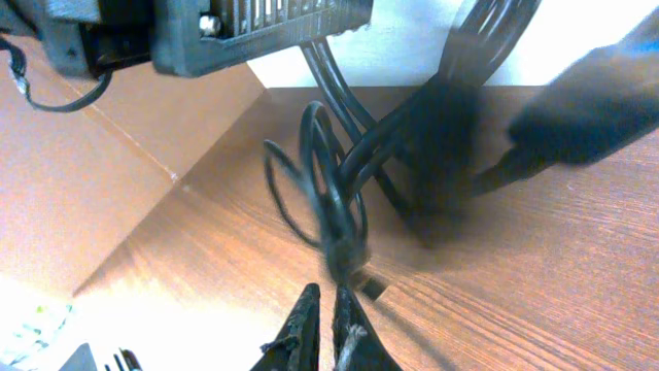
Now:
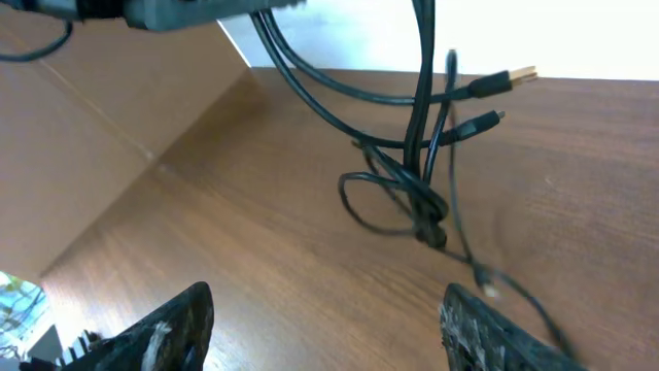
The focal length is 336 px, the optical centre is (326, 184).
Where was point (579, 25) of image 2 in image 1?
[591, 32]
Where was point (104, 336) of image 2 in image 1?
[136, 351]
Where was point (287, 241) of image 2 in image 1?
[311, 254]
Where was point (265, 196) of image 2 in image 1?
[287, 211]
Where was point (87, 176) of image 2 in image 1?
[116, 198]
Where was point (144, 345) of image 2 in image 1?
on the gripper
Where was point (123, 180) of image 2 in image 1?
[149, 200]
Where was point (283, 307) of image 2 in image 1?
hidden
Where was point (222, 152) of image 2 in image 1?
[244, 169]
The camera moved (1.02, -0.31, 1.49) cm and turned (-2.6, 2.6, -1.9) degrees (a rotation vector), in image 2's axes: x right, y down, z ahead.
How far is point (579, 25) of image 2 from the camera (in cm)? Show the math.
In image 1: (591, 32)
Lens distortion: small
Corrected for the turn = (591, 32) rotated by (2.6, -2.6, 1.9) degrees = (577, 27)
Parallax in x = 577 - 579 = -2 px, too small to triangulate
Depth by eye ≈ 44.5 cm
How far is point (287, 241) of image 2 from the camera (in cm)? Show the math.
In image 1: (311, 254)
Lens distortion: small
Corrected for the turn = (311, 254) rotated by (2.6, -2.6, 1.9) degrees = (294, 238)
Parallax in x = 294 - 287 = 7 px, too small to triangulate
Depth by eye ≈ 53.8 cm
